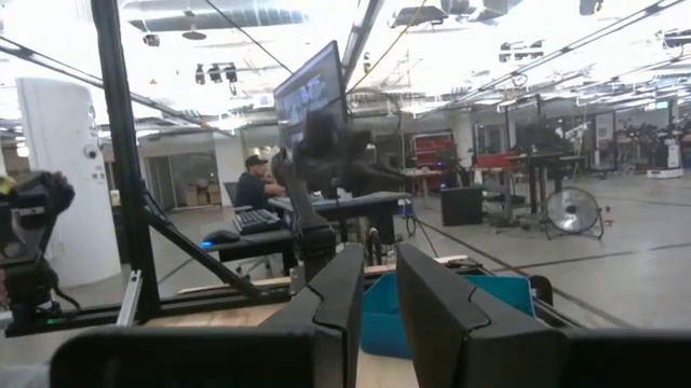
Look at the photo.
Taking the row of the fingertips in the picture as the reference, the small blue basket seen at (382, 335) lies below it.
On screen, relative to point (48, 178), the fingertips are lower.
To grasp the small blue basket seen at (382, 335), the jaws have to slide right.
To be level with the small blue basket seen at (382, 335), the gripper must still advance 30.8cm.
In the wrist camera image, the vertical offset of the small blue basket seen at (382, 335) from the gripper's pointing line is 31.2cm down.
